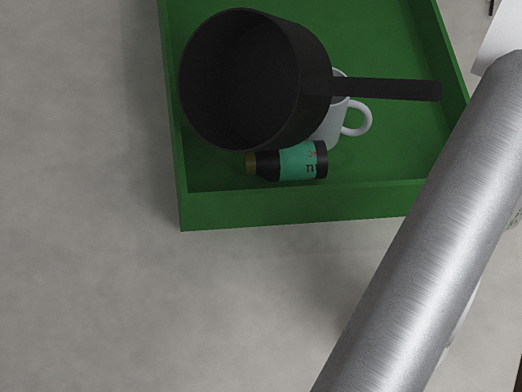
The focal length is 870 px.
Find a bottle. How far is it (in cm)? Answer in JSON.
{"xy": [289, 162], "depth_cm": 110.9}
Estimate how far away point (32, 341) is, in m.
0.992
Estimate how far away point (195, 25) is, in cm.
129.0
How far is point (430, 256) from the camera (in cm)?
60.3
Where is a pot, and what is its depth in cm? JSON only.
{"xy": [260, 80], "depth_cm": 110.8}
